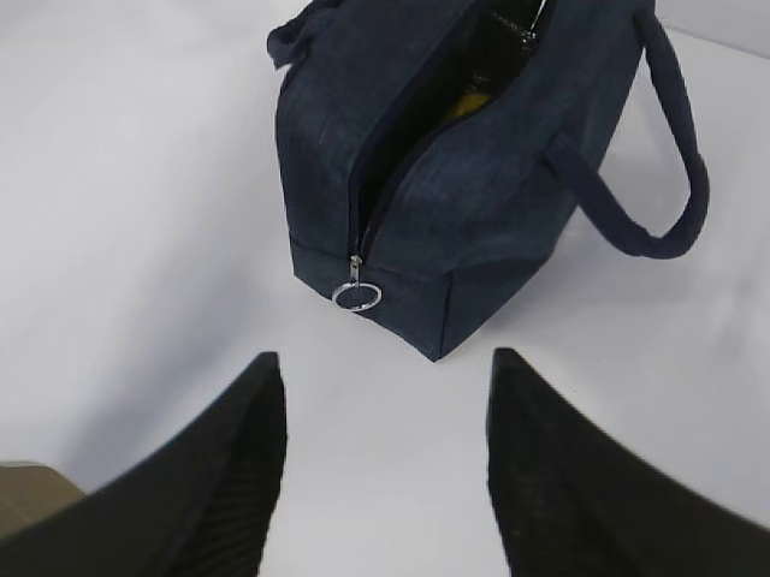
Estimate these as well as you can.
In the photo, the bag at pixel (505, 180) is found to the right of the gripper.
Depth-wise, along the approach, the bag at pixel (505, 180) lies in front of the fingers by sixteen centimetres.
